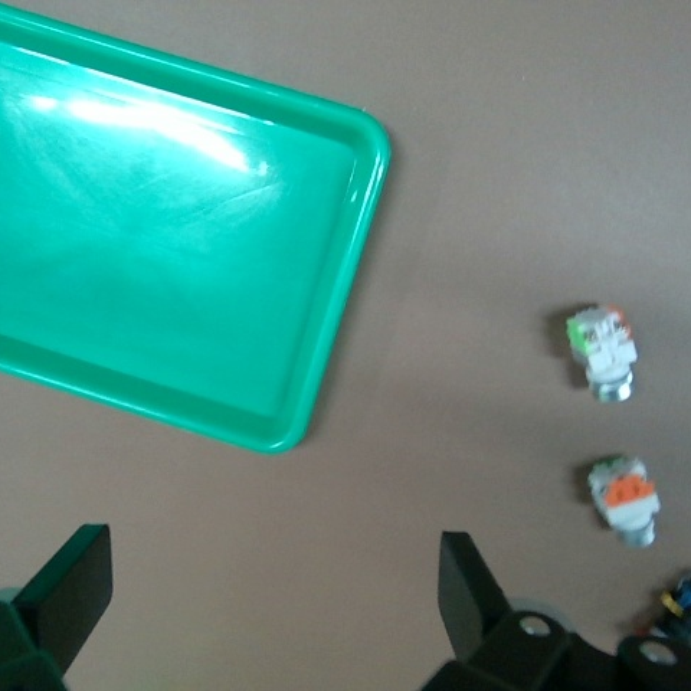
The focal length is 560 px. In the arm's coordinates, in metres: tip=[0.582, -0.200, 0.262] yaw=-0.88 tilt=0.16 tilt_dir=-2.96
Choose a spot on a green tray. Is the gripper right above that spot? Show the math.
Green tray: at (133, 216)
Going straight down, the gripper lands at: (322, 362)
Gap right in the image: about -0.140 m
Gap up in the image: about 0.105 m
Image right, in the arm's axes = (cos(yaw), sin(yaw)) = (cos(-0.88), sin(-0.88)) = (0.637, -0.771)
Image up, in the arm's axes = (-sin(yaw), cos(yaw)) = (0.771, 0.637)
Move = gap right * image right + gap up * image up = -0.140 * (0.637, -0.771) + 0.105 * (0.771, 0.637) = (-0.008, 0.175) m
Target = tip + move = (0.582, -0.200) + (-0.008, 0.175) = (0.574, -0.025) m
Length of the move = sqrt((-0.008)^2 + 0.175^2) = 0.175 m
Lined up (within 0.02 m)? 0.175 >= 0.02, so no
